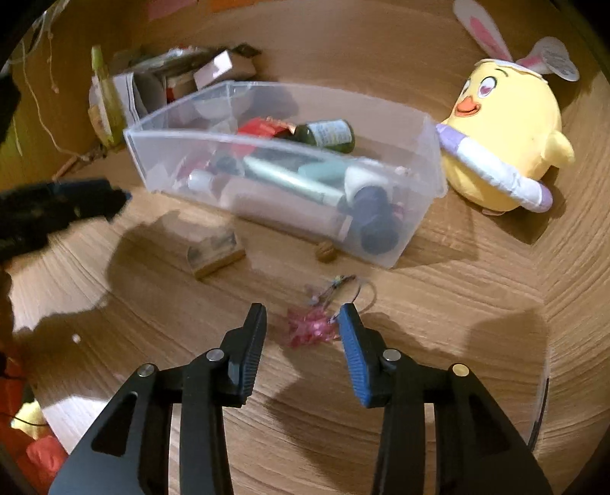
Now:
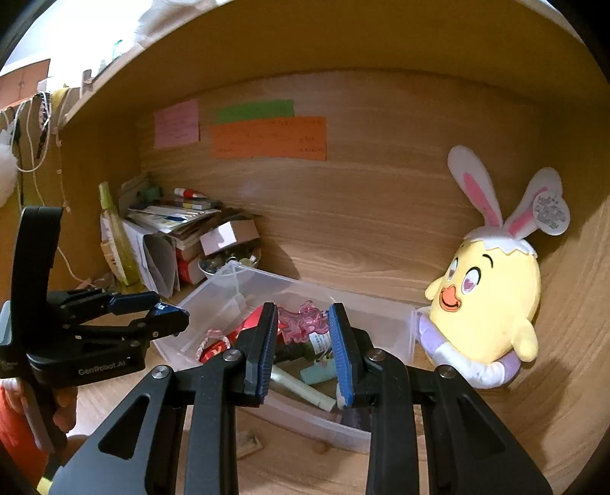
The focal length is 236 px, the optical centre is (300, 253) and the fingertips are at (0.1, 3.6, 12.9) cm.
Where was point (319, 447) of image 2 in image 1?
[323, 252]
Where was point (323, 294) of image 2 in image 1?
[327, 97]
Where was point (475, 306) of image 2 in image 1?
[496, 111]
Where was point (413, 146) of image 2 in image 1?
out of view
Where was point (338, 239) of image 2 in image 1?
[340, 70]
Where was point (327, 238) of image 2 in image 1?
[328, 69]
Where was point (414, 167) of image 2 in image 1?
[418, 8]
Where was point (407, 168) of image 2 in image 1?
[411, 8]
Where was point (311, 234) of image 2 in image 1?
[312, 65]
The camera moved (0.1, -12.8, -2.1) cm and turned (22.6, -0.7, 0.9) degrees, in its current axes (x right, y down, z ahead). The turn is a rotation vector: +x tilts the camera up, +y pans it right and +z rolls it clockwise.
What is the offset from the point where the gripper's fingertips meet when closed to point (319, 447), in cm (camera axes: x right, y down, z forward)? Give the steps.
Same point in image 1: (323, 252)
Lens distortion: too large to triangulate
Estimated depth ≈ 17.5 cm
Right of the camera ≈ 1.8 cm
Down from the camera ≈ 19.3 cm
From the fingertips = (right, down, depth) − fingertips = (1.8, 19.3, 17.5) − (0.1, 3.6, 12.9) = (1.7, 15.7, 4.6) cm
Between the fingers? no
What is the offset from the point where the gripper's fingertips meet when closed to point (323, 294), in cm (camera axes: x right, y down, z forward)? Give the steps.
Same point in image 1: (327, 97)
Lens distortion: too large to triangulate
Estimated depth ≈ 28.9 cm
Right of the camera ≈ 2.8 cm
Down from the camera ≈ 5.2 cm
From the fingertips = (right, down, depth) − fingertips = (2.8, 5.2, 28.9) − (0.1, 3.6, 12.9) = (2.7, 1.6, 16.0) cm
Between the fingers? no
